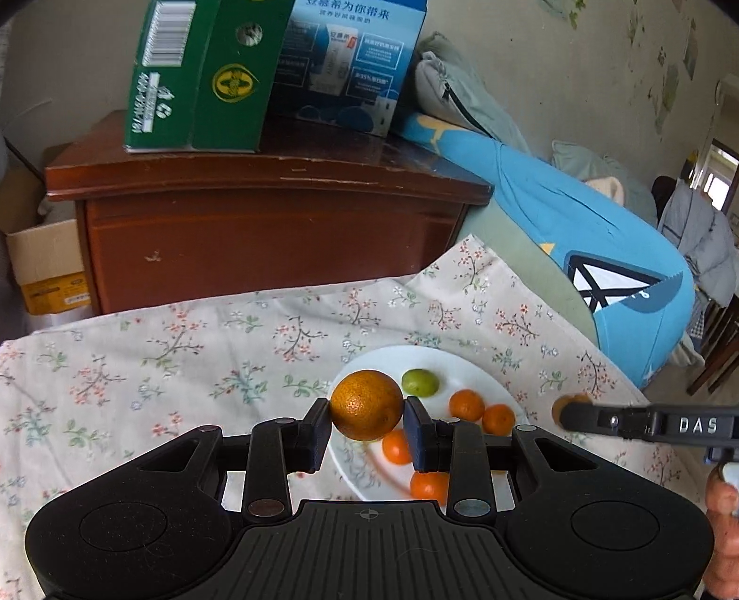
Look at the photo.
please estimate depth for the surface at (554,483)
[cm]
6.2
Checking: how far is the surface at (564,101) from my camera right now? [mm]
914
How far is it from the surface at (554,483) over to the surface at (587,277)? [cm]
35.1
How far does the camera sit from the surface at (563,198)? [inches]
14.0
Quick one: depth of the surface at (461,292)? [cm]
47.2
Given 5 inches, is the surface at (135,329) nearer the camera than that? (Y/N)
N
